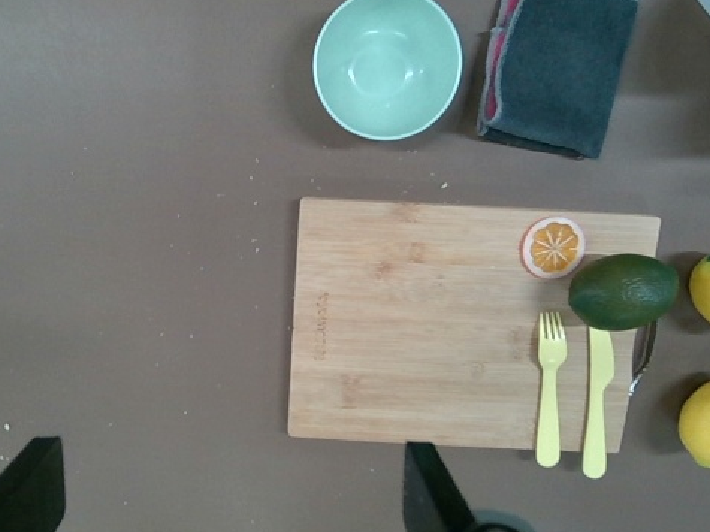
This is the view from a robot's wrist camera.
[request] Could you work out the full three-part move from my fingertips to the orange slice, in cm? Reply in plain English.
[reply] The gripper-frame move from the fingertips to the orange slice is 26.4cm right, 2.0cm up and 35.9cm forward.
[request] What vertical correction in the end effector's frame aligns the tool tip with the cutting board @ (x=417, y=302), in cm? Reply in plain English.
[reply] For the arm to point straight at the cutting board @ (x=417, y=302), its up/down shift in the gripper frame is 3.8cm down.
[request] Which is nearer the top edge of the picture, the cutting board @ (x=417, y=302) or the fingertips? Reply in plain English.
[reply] The cutting board @ (x=417, y=302) is nearer the top of the picture than the fingertips.
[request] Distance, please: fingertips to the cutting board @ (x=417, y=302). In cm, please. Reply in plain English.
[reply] The cutting board @ (x=417, y=302) lies roughly 40.2cm from the fingertips.
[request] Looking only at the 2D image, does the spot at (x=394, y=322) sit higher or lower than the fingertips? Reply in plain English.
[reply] In the 2D image, the spot at (x=394, y=322) appears higher than the fingertips.
